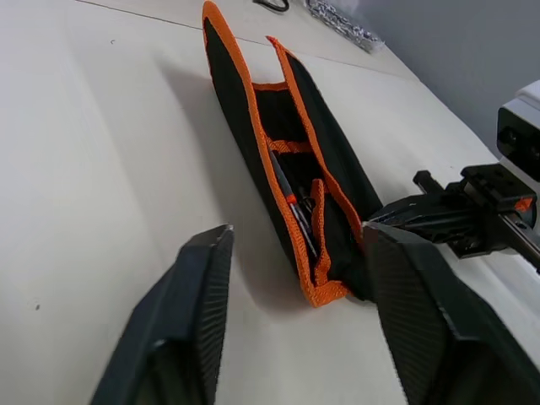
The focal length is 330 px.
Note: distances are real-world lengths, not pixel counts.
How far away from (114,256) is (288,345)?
79mm

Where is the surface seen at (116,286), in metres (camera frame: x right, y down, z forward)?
(-0.056, 0.031, 0.120)

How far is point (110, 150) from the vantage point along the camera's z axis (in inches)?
6.12

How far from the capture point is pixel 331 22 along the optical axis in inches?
20.50

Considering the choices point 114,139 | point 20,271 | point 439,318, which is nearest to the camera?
point 439,318

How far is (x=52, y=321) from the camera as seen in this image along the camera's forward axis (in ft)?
0.336

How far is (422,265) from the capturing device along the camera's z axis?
0.069 m

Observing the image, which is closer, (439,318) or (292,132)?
(439,318)

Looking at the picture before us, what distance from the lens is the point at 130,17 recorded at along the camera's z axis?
0.235 metres

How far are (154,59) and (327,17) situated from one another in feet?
1.288

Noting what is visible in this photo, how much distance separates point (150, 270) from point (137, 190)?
0.040 metres

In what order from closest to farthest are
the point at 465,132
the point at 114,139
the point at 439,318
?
the point at 439,318, the point at 114,139, the point at 465,132

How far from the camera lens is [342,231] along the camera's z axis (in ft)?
0.643

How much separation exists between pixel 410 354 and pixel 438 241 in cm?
17.7

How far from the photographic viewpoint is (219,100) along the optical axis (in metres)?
0.216

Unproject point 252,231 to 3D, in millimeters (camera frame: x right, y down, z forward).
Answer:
(-9, 15, 170)

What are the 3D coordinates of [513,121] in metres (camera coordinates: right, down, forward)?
(0.143, -0.047, 0.193)

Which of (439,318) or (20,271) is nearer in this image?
(439,318)

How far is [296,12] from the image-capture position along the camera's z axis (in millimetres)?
474

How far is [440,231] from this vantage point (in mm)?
213

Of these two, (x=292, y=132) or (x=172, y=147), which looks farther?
(x=292, y=132)

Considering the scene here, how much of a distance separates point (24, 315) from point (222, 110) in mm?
156

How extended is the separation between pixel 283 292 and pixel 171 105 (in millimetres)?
127
